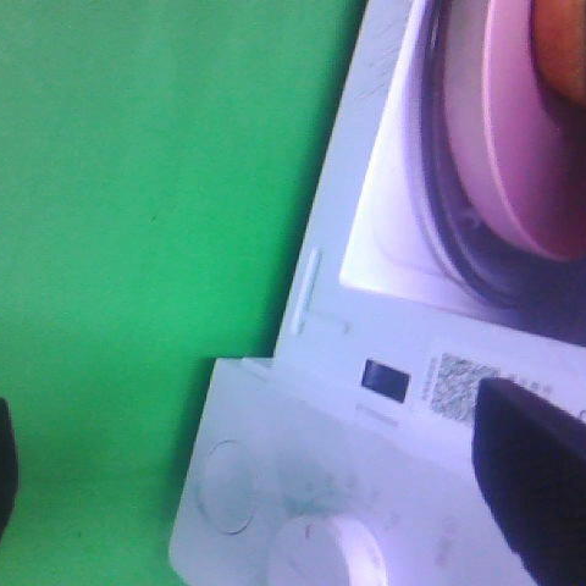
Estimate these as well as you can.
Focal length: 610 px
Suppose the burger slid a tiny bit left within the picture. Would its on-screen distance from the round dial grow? No.
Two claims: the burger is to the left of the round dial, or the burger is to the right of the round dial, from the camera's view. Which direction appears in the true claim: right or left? Right.
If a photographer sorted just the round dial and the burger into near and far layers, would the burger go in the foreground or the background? The background.
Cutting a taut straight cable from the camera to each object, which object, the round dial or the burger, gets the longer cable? The burger.
